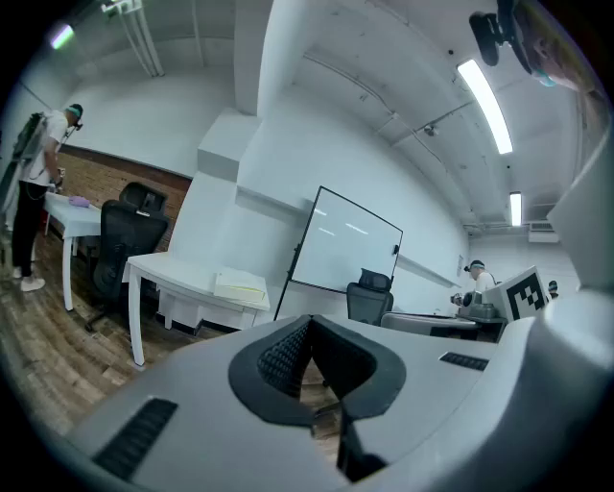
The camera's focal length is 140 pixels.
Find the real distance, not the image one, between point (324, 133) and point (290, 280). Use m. 1.62
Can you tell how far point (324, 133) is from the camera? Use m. 1.41
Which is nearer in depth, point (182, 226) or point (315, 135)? point (182, 226)
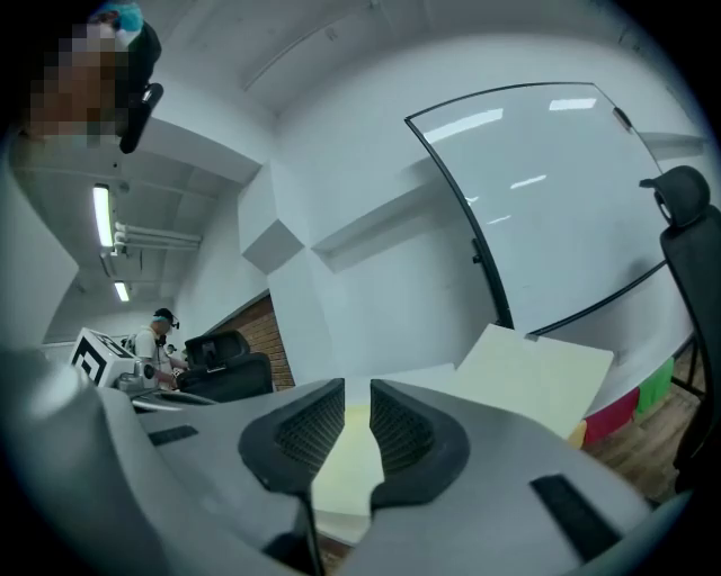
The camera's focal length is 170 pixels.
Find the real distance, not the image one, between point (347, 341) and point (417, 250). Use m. 0.59
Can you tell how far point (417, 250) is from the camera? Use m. 0.78
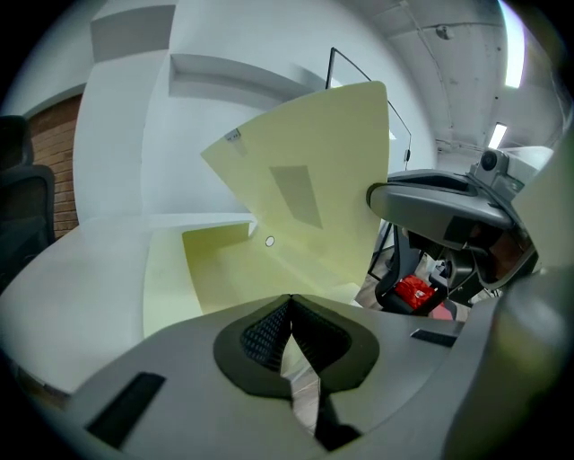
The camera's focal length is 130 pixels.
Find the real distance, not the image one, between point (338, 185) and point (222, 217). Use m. 0.53
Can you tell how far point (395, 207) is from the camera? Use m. 0.07
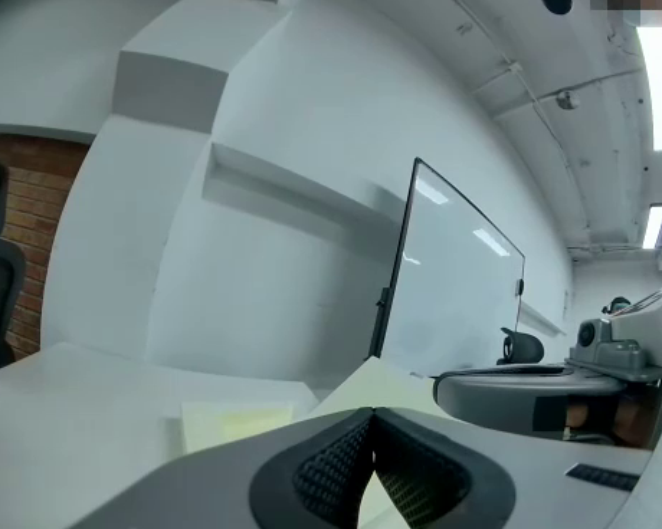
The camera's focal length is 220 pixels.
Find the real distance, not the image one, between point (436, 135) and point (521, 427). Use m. 1.47
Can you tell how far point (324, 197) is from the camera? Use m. 0.90
